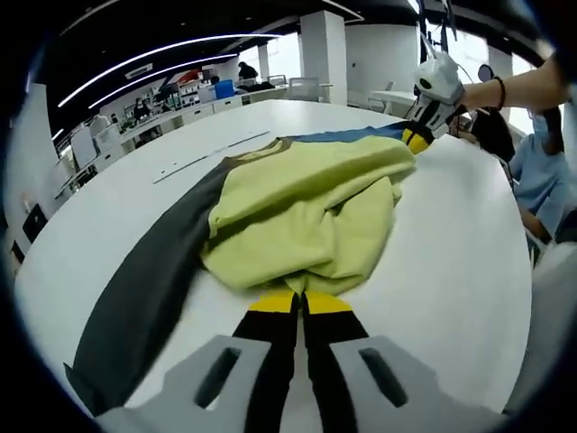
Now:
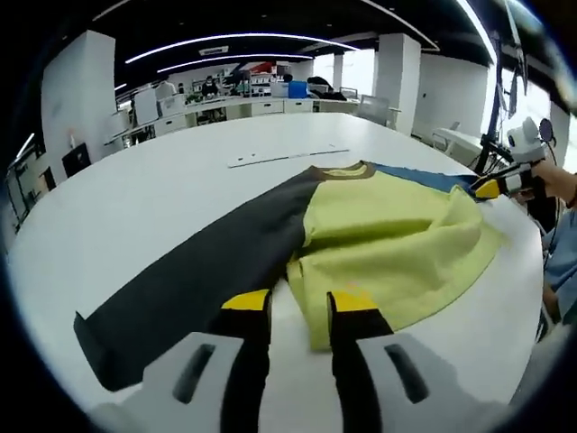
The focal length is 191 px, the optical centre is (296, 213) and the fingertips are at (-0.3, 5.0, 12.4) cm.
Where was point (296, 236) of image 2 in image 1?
[202, 230]
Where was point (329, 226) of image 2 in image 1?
[235, 211]
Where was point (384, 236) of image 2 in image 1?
[296, 204]
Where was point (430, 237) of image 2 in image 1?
[346, 190]
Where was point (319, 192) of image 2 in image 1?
[229, 180]
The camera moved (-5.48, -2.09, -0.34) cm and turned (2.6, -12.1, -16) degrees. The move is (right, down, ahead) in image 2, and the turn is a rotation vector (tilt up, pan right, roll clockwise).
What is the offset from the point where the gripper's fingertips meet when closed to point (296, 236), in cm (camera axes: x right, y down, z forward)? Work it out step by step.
Same point in image 1: (202, 230)
Lens distortion: too large to triangulate
Depth ~ 18.9 cm
Right of the camera ~ -0.1 cm
Down from the camera ~ 2.4 cm
From the fingertips = (right, down, depth) - fingertips = (-0.1, 2.4, 18.9) - (-0.3, 5.0, 12.4) = (0.2, -2.6, 6.5) cm
Would closing now pinch that exact spot? no
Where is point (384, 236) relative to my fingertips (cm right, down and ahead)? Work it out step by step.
Same point in image 1: (296, 204)
Lens distortion: too large to triangulate
Depth ~ 18.9 cm
Right of the camera ~ 9.4 cm
Down from the camera ~ 2.5 cm
From the fingertips = (right, down, depth) - fingertips = (9.4, 2.5, 18.9) - (-0.3, 5.0, 12.4) = (9.7, -2.5, 6.5) cm
Would closing now pinch that exact spot? no
